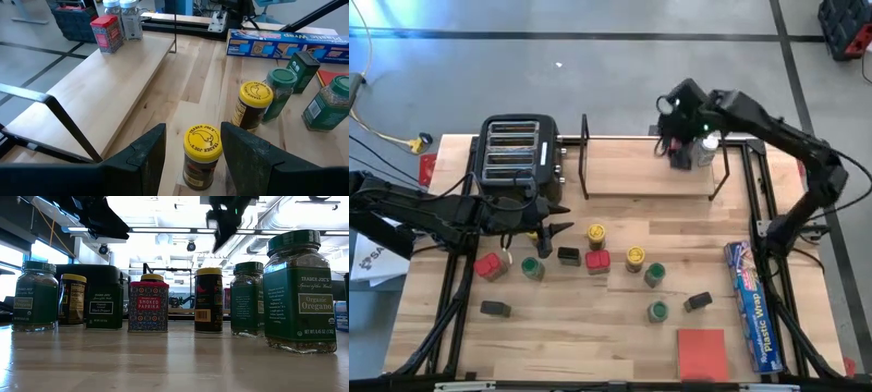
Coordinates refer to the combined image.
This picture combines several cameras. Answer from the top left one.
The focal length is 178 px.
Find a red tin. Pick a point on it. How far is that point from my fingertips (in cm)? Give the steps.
Where the fingertips would meet: at (191, 130), depth ≈ 11.0 cm
Red tin: at (105, 32), depth ≈ 43.3 cm
Ahead = object depth − fingertip depth = 43.3 − 11.0 = 32.3 cm
Right of the fingertips ≈ -18.3 cm
Down from the fingertips ≈ -18.4 cm
Total distance = √(ahead² + right² + down²) = √(32.3² + (-18.3)² + (-18.4)²) = 41.4 cm
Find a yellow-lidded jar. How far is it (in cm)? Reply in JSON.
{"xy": [202, 146], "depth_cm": 20.4}
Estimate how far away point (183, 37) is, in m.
0.646
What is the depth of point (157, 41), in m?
0.532
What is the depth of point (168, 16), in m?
0.761
